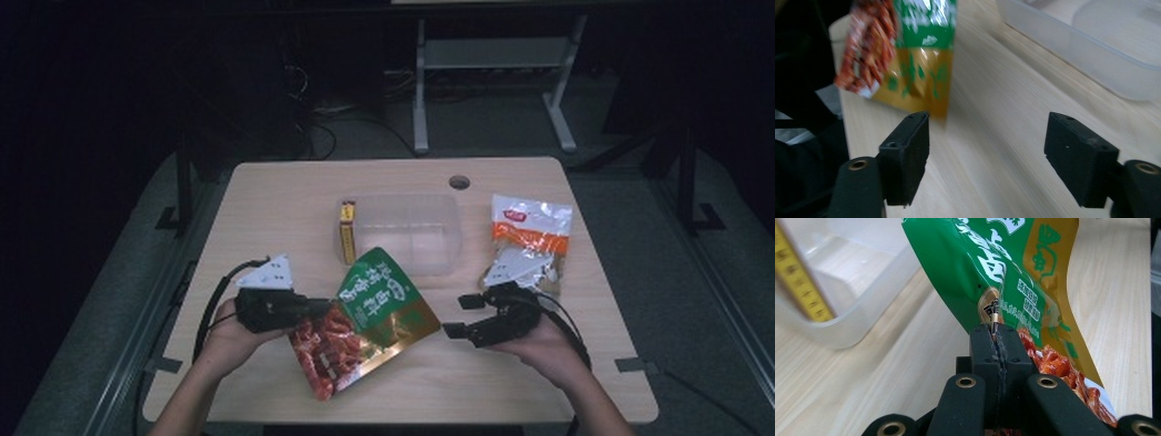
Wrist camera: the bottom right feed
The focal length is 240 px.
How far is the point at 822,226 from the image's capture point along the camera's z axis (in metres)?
0.290

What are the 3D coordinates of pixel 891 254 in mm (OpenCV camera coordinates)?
(-94, -87, 293)

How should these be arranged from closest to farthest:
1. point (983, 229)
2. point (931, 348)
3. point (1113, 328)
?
point (983, 229), point (931, 348), point (1113, 328)

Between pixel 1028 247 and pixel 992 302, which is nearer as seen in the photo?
pixel 992 302

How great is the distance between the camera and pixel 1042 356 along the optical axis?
0.125 meters

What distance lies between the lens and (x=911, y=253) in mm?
244

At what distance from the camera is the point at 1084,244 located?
1.077ft

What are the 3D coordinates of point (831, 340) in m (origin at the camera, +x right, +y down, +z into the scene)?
(-0.110, 0.011, 0.195)

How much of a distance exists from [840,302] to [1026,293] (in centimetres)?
14.9

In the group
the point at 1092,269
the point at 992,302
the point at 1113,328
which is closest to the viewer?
the point at 992,302

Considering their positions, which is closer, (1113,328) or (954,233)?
(954,233)

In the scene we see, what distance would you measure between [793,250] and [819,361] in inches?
3.80

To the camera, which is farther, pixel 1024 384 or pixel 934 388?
pixel 934 388

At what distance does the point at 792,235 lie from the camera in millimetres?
260

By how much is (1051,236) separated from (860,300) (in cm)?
15.6

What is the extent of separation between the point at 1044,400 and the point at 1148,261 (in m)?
0.348

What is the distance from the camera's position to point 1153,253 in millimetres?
1303

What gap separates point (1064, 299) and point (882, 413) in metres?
0.175

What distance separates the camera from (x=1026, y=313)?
0.506 ft

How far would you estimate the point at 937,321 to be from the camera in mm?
242

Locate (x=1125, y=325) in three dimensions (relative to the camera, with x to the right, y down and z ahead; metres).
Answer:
(0.167, -0.002, 0.252)

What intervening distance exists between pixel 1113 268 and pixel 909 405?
0.951ft

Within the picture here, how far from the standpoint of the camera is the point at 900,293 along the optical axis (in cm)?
26.1
